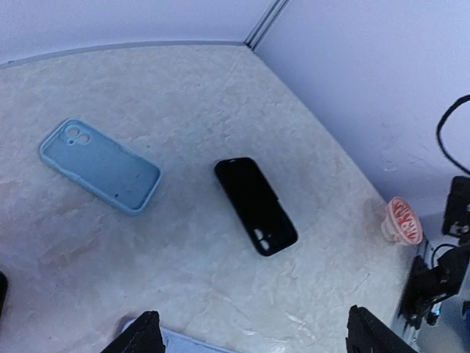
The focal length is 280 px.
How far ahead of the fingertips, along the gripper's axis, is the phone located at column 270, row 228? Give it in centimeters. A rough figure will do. About 26 cm
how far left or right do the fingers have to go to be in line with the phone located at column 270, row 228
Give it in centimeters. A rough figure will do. 3 cm to the right
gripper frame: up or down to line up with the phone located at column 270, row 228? Down
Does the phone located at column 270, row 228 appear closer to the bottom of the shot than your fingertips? No
